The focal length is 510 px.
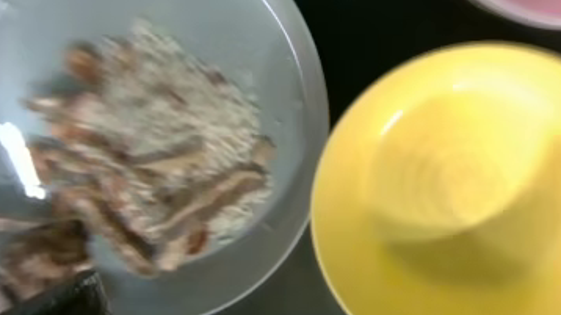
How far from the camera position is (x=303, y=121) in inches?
8.88

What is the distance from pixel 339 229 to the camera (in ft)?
0.688

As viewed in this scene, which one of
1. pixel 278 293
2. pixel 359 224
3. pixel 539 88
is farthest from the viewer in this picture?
pixel 278 293

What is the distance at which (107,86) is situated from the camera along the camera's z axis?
0.235 meters

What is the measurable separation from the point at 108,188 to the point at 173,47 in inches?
2.74

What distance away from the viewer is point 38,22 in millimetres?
246

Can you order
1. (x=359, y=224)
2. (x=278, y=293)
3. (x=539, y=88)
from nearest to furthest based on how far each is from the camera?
(x=539, y=88)
(x=359, y=224)
(x=278, y=293)

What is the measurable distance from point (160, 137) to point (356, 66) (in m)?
0.090

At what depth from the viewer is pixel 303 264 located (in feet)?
0.801

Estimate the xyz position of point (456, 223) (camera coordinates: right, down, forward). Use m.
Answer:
(0.079, 0.029, 0.221)

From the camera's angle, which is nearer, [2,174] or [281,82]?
[281,82]

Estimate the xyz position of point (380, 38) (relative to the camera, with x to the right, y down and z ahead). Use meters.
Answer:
(0.043, -0.052, 0.214)

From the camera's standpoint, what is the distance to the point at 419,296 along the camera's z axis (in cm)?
21.9

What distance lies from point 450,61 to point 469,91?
2.1 centimetres

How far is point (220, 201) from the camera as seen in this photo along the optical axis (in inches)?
9.32

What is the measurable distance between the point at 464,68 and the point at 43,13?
0.191 meters

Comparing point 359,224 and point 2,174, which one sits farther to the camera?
point 2,174

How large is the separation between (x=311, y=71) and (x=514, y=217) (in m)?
0.110

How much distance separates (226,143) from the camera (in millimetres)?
232

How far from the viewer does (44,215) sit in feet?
0.851

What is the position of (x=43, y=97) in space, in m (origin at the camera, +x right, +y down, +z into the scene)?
(-0.108, -0.028, 0.249)

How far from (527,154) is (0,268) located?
0.238 meters

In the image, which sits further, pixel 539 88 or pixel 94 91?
pixel 94 91
